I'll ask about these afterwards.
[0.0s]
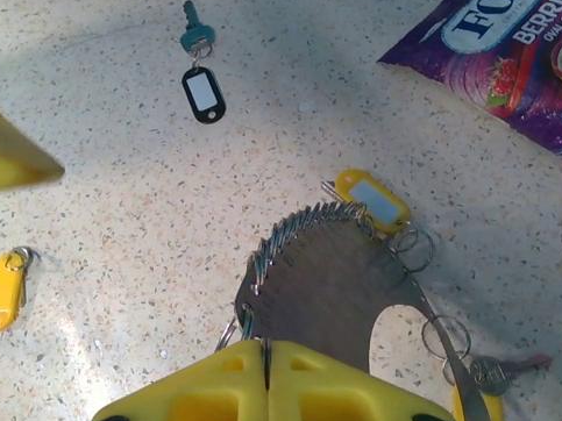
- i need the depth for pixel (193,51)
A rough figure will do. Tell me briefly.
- About 33 centimeters from the camera.
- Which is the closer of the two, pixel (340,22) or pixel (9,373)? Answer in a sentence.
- Pixel (9,373) is nearer.
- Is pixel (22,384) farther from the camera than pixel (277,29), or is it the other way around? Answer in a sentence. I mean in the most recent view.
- Pixel (277,29) is farther.
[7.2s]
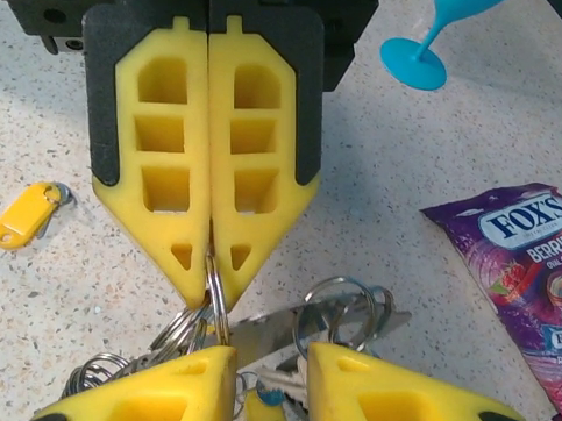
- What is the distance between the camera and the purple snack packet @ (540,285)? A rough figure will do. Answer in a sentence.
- It's roughly 33 centimeters from the lens.
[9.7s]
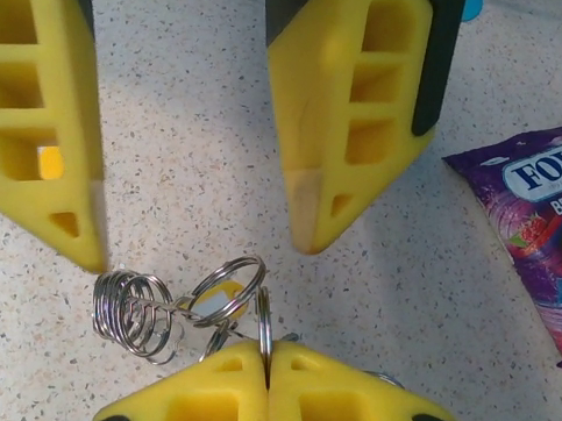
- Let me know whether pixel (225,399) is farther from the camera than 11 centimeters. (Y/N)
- N
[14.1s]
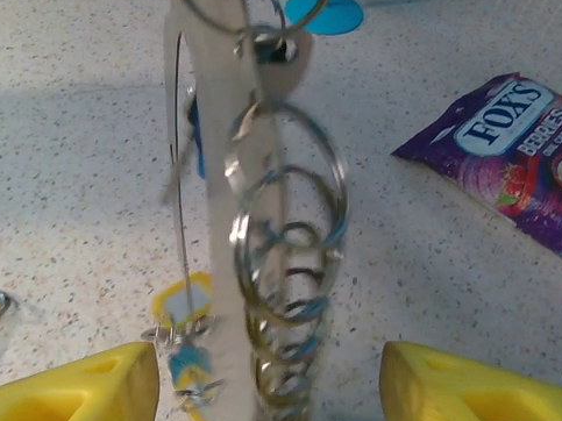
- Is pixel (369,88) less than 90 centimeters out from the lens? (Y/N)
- Y
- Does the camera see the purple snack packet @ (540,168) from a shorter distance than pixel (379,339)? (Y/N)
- N
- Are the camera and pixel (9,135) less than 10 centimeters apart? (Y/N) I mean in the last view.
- N
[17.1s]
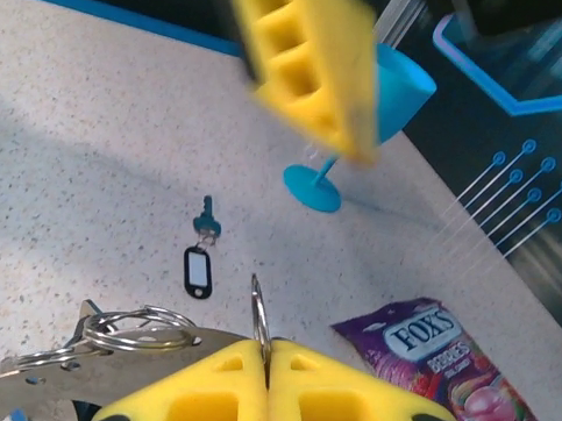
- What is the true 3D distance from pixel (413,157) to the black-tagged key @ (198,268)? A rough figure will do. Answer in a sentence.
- My estimate is 50 centimeters.
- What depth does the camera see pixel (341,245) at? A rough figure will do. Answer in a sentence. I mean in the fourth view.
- The depth is 27 centimeters.
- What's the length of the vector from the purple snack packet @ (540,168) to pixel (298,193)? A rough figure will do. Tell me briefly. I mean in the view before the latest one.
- Straight line: 15 centimeters.
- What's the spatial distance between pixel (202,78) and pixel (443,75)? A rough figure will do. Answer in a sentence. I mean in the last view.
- It comes to 41 centimeters.
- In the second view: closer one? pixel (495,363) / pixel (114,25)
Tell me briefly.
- Looks like pixel (114,25).
